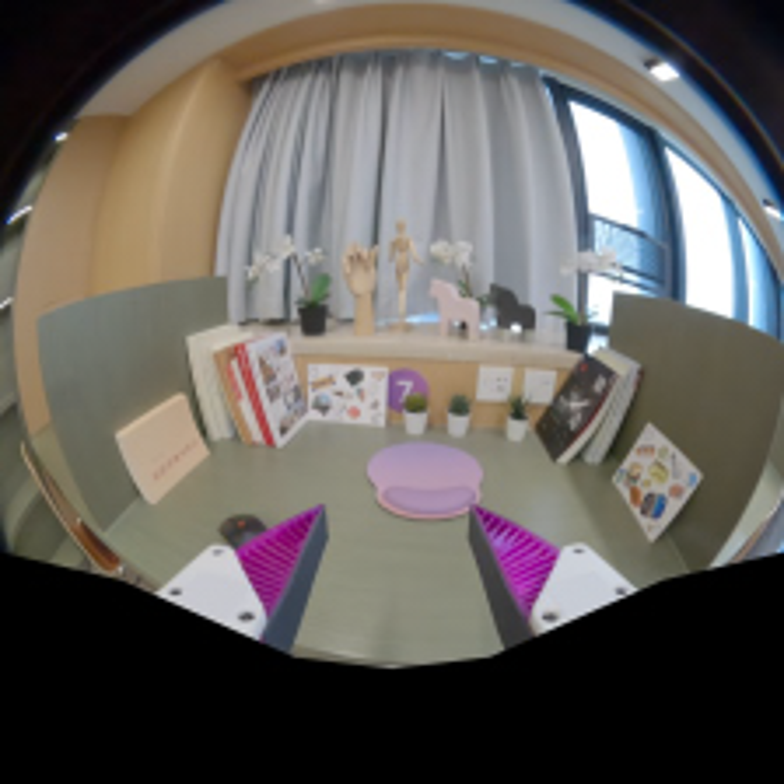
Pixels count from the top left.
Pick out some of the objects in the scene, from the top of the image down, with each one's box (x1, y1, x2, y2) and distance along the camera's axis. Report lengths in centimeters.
wooden mannequin figure: [388, 220, 424, 329]; 81.6 cm
white orchid plant: [245, 234, 332, 308]; 80.5 cm
white orchid plant: [430, 238, 486, 304]; 78.0 cm
wooden mannequin figure: [343, 242, 378, 336]; 73.3 cm
white orchid plant: [550, 248, 623, 326]; 54.6 cm
pink horse figurine: [430, 280, 480, 340]; 76.8 cm
black horse figurine: [490, 284, 536, 329]; 72.8 cm
book: [186, 326, 245, 441]; 60.3 cm
book: [234, 332, 308, 448]; 68.1 cm
book: [214, 336, 256, 444]; 62.9 cm
book: [581, 346, 640, 466]; 50.3 cm
book: [536, 354, 620, 466]; 60.8 cm
sticker sheet: [308, 364, 388, 427]; 78.6 cm
purple round sign: [388, 368, 430, 413]; 76.8 cm
small potted plant: [402, 392, 427, 434]; 73.7 cm
book: [116, 392, 210, 504]; 48.5 cm
small potted plant: [448, 396, 472, 438]; 71.8 cm
small potted plant: [508, 396, 528, 441]; 69.9 cm
purple mouse pad: [368, 441, 483, 518]; 57.5 cm

